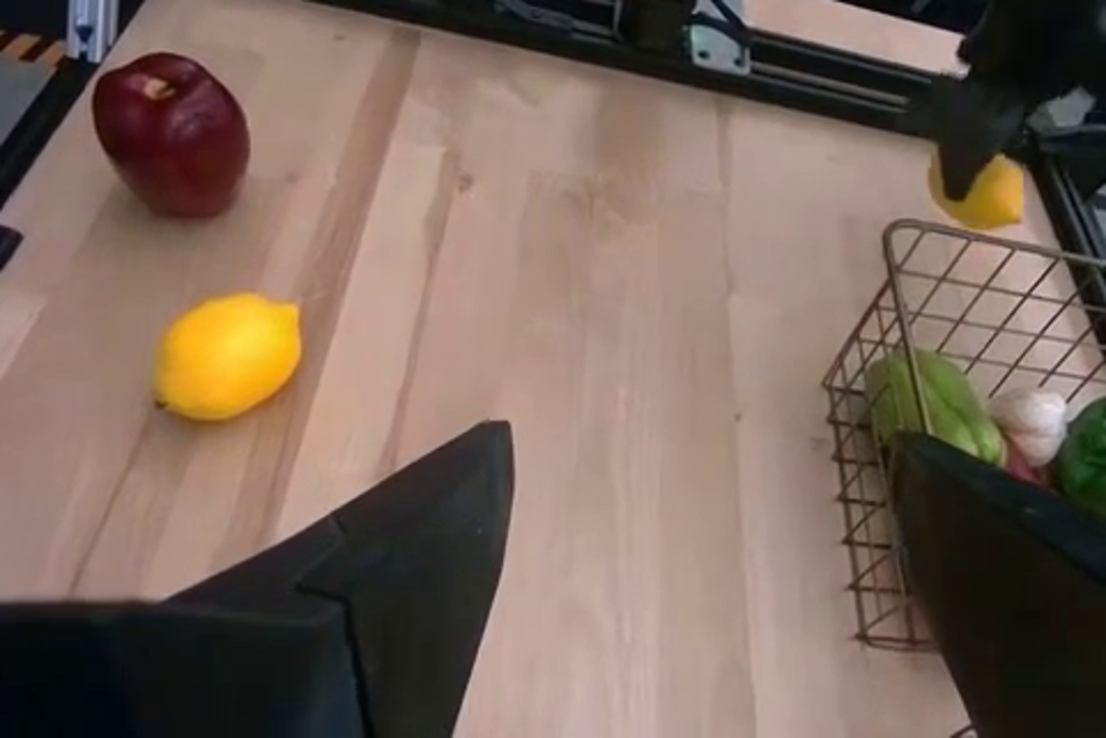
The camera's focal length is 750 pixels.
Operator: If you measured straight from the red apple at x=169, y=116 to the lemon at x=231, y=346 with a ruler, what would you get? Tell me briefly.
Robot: I get 12.7 centimetres.
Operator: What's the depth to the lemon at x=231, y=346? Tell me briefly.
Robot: 34.1 centimetres from the camera.
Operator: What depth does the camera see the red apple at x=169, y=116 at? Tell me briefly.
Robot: Its depth is about 36.9 centimetres.
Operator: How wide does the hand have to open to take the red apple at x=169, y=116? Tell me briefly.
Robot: It's about 6.8 centimetres across.
